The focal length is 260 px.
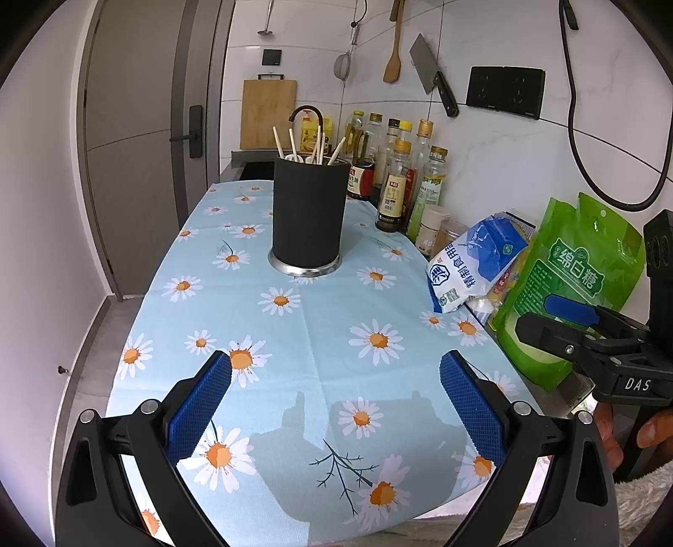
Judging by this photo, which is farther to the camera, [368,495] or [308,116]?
[308,116]

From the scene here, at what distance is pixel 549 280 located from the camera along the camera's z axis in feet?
0.783

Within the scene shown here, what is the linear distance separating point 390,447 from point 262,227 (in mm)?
454

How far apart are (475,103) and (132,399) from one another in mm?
660

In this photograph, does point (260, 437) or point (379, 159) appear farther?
point (379, 159)

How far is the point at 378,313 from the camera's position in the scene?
13.29 inches

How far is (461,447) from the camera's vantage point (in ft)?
0.619

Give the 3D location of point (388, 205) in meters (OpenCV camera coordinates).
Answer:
(0.106, -0.161, 0.526)

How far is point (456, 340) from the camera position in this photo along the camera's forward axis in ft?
1.010

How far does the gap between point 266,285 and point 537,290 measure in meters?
0.364

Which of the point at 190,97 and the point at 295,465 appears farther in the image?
the point at 190,97

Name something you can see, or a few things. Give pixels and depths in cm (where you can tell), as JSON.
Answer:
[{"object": "cutting board", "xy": [268, 113], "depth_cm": 103.0}, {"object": "green sugar bag", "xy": [576, 290]}, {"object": "blue-white salt bag", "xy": [475, 262], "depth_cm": 35.2}, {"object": "daisy tablecloth", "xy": [319, 336], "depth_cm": 29.2}, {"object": "black utensil holder", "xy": [306, 214], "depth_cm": 33.9}, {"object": "cleaver", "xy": [433, 75], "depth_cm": 42.2}]

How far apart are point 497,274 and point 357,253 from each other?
24.2 cm

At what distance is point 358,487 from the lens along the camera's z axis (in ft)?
0.519

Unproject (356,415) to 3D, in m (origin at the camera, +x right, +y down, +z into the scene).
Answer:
(0.016, 0.122, 0.216)

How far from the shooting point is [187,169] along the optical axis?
1.105 meters

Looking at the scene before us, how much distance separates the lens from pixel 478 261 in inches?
13.73

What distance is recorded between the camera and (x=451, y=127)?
17.05 inches
